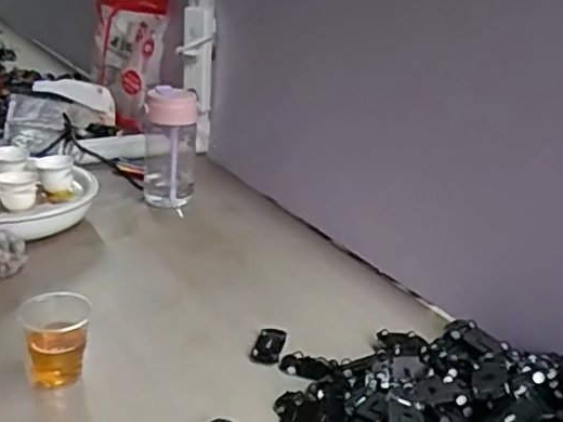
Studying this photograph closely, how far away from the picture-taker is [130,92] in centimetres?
131.9

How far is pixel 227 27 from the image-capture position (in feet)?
4.144

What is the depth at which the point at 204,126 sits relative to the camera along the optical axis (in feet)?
4.049

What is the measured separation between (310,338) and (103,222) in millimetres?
404

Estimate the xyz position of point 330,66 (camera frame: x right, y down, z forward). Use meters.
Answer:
(0.103, -0.303, 1.381)

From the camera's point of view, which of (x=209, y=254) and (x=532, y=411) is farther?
(x=209, y=254)

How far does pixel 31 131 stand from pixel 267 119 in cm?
47.2

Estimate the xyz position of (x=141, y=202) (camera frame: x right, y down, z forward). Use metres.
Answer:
(-0.221, -0.013, 1.043)

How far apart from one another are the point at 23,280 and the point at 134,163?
43.3 cm

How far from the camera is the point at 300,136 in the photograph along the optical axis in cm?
140.2

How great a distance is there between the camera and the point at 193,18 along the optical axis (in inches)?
47.27

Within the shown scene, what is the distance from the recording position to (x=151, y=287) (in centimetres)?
79.8

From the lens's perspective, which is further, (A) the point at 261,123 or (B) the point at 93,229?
(A) the point at 261,123

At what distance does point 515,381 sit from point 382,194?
0.910 meters

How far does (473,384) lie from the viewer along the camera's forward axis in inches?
22.39

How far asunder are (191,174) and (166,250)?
0.189 meters

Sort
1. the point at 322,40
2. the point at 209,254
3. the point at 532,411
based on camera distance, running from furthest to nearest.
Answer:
the point at 322,40 → the point at 209,254 → the point at 532,411

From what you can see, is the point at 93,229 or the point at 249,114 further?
the point at 249,114

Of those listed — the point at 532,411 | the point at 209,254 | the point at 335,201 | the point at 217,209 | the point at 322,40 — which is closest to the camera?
the point at 532,411

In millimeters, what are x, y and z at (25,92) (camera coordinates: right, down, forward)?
(-482, -223, 1244)

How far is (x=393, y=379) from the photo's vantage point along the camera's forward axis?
1.930 feet

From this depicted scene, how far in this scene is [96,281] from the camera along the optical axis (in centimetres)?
80.3

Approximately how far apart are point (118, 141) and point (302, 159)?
1.304ft
